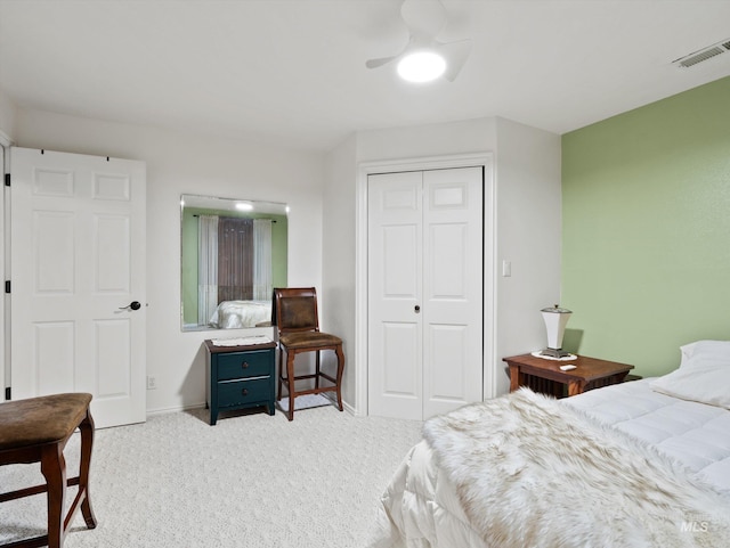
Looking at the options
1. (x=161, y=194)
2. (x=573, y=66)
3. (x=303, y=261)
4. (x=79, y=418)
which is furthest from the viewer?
(x=303, y=261)

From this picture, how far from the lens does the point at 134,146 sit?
334 centimetres

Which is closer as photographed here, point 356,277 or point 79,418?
point 79,418

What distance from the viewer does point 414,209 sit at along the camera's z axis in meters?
3.32

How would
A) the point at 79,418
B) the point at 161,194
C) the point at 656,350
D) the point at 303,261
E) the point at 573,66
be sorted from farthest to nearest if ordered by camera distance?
the point at 303,261 > the point at 161,194 > the point at 656,350 > the point at 573,66 > the point at 79,418

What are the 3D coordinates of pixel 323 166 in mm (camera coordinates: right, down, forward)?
(-443, -1141, 4148)

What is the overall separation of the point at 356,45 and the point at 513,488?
2.18 meters

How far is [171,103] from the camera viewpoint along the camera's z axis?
2891mm

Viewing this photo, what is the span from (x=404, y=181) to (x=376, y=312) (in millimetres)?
1161

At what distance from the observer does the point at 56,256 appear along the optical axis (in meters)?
2.95

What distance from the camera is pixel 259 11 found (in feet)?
6.13

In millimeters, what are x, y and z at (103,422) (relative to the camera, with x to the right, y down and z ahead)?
(-2072, 1173, 3086)

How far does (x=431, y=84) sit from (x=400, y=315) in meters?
1.80

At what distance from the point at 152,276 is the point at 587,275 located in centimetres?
371

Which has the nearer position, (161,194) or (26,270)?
(26,270)

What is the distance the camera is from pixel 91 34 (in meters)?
2.05

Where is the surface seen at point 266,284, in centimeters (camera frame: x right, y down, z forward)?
(-98, 10, 385)

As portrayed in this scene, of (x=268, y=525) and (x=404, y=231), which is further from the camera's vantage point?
(x=404, y=231)

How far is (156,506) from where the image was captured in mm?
2059

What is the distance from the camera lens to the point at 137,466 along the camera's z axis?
248 cm

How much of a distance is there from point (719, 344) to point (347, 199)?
282 cm

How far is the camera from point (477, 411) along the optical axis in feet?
4.98

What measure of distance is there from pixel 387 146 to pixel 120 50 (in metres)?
1.97
